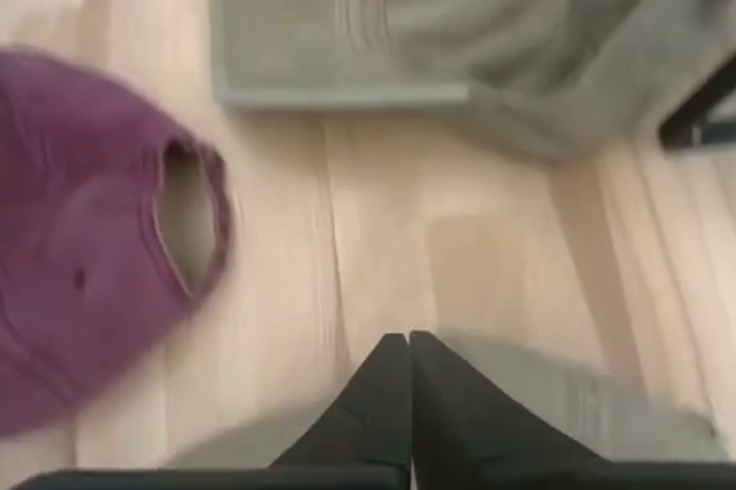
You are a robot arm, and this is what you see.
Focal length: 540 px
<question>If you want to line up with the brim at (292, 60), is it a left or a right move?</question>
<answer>left</answer>
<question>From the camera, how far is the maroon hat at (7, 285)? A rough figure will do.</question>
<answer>approximately 252 mm</answer>
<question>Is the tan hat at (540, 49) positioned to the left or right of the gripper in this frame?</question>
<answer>right</answer>
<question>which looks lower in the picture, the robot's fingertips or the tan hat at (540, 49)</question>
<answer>the robot's fingertips</answer>
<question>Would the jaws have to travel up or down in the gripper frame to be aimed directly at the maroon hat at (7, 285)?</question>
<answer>down</answer>
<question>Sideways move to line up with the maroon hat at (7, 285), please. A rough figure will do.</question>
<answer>left: 176 mm</answer>
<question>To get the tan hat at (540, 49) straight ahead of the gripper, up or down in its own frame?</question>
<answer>up</answer>
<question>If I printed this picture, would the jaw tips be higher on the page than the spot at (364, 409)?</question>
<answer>yes</answer>
